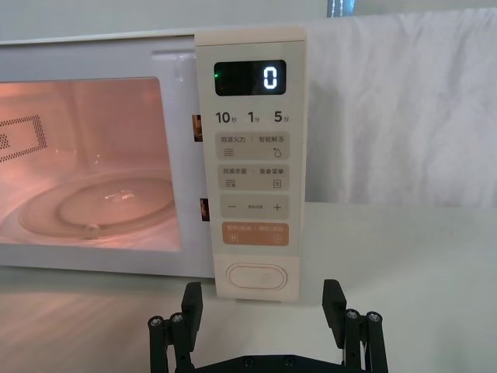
How long is the orange key @ 255,233 at its longest point? (in inches) Roughly is fine. Answer: 2
